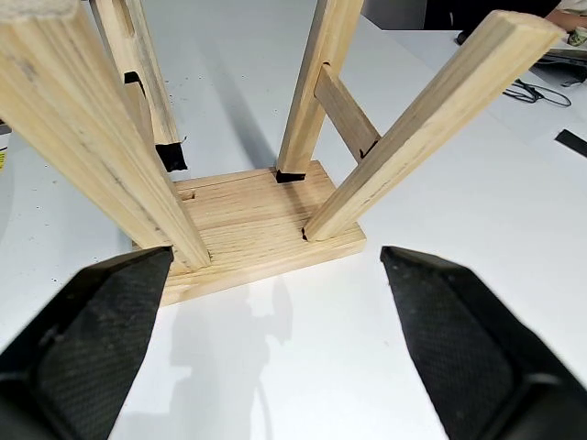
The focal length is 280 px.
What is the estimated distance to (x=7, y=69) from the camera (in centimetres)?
6.6

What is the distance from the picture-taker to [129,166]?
107mm

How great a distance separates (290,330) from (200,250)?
0.11m

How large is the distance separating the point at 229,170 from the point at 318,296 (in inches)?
7.84

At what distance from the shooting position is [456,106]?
0.13 metres

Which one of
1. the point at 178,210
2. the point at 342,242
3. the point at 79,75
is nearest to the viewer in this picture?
the point at 79,75

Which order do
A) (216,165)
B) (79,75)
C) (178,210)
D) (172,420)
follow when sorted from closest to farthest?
1. (79,75)
2. (178,210)
3. (172,420)
4. (216,165)

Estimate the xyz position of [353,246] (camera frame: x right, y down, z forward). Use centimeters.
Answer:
(6.7, 1.1, 28.7)

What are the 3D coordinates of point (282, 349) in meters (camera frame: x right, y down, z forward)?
(-0.006, 0.101, 0.248)

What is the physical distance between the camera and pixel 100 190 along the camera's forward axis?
11.0 centimetres

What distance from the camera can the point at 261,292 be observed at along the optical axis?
275 millimetres

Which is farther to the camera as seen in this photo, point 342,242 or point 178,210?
point 342,242

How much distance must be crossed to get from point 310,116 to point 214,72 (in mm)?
330

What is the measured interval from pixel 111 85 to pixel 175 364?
0.714 feet

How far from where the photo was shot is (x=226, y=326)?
25.4 centimetres

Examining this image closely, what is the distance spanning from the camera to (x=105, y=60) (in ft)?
0.26

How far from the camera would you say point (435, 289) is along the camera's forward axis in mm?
70

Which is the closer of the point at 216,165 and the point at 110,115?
the point at 110,115

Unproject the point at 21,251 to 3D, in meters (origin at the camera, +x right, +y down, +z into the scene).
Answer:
(-0.259, 0.015, 0.267)

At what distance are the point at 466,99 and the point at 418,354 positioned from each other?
4.44 inches

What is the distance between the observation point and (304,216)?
0.29m

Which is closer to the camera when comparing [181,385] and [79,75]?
[79,75]

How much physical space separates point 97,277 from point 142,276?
0.054ft
